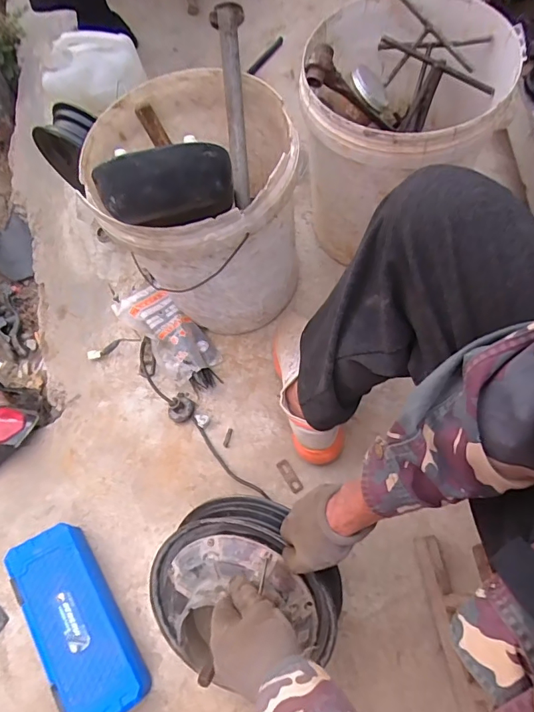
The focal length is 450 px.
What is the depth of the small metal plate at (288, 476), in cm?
81.2
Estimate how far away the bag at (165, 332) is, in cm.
90.7
